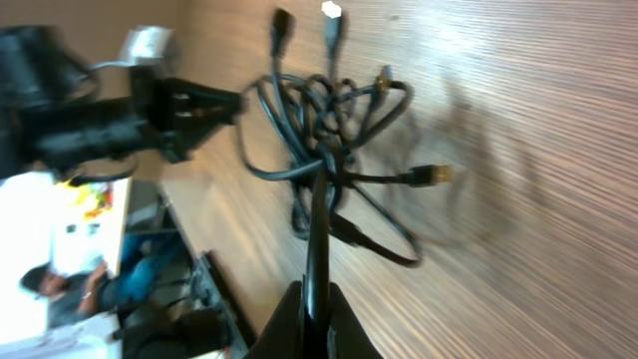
[request] The surface at [54, 230] is further than the surface at [246, 138] by how much (m)?
[reply] 1.649
[request] Can you tell me which is farther away, the surface at [161, 297] or the surface at [486, 297]?
[reply] surface at [161, 297]
[request] Which sits closer to the camera, the surface at [136, 15] or the surface at [404, 43], in this frame?
[reply] surface at [404, 43]
[request] Distance from the surface at [512, 307] to the surface at [486, 297] (m)?
[reply] 0.016
[request] Give me the depth of the surface at [512, 307]. Measure in m.
[reply] 0.208
[request] Could you tell me how far apart the surface at [161, 297] and the surface at [246, 138] really are (m)?
[reply] 2.527
[request] how far is the surface at [404, 43] from the surface at [136, 15] in real life
Measure in m.
[reply] 0.691
